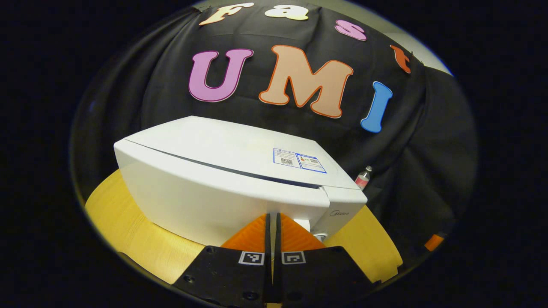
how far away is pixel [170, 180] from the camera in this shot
4.3 in
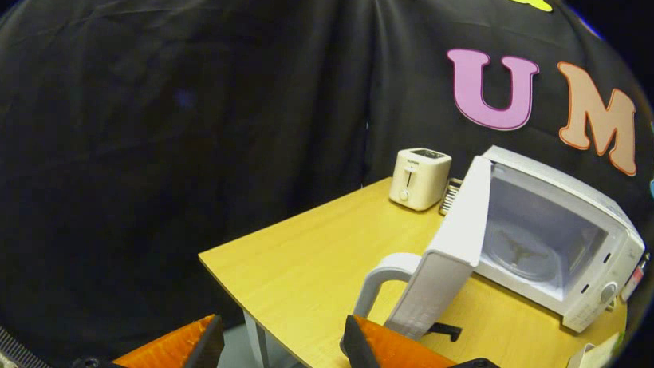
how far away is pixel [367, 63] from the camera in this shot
33.6 in
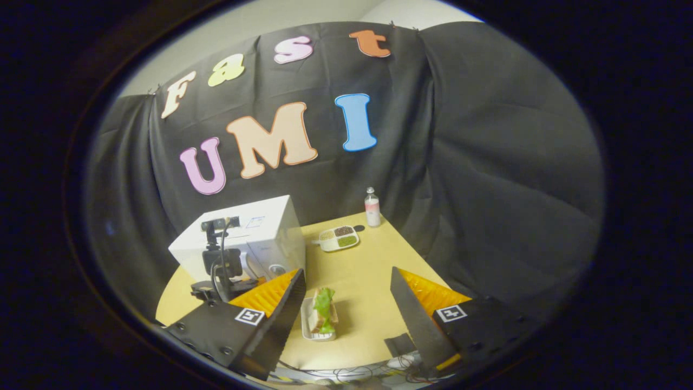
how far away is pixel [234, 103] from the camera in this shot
21.7 in
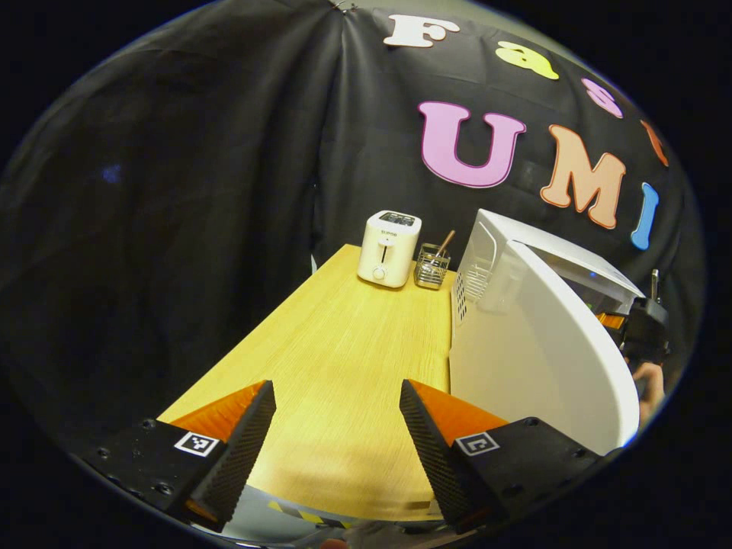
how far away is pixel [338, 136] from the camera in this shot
25.5 in
